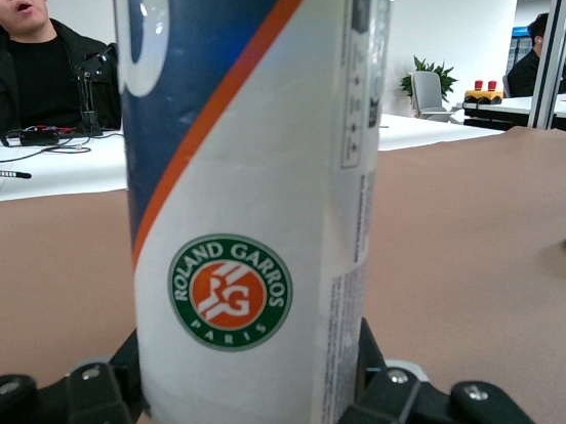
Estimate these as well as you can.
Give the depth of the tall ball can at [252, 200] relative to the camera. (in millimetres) 87 mm.
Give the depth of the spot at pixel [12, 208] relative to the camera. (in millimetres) 495 mm.
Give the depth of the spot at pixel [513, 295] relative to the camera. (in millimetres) 309 mm.
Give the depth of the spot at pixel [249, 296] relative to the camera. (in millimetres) 94 mm.
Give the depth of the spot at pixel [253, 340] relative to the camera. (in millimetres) 98 mm.
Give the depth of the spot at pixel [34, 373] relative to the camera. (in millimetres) 232 mm.
